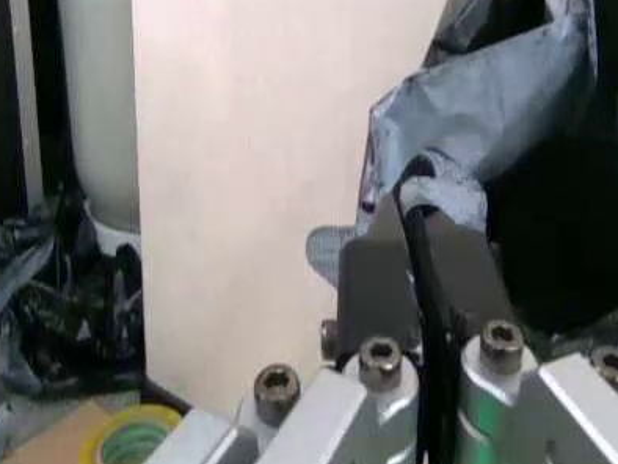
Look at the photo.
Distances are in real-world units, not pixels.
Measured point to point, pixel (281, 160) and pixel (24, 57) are 69 centimetres apart.
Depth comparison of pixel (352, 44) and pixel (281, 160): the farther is pixel (281, 160).
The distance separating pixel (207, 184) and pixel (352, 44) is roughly 25 centimetres.
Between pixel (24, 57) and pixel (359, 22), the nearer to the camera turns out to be pixel (359, 22).
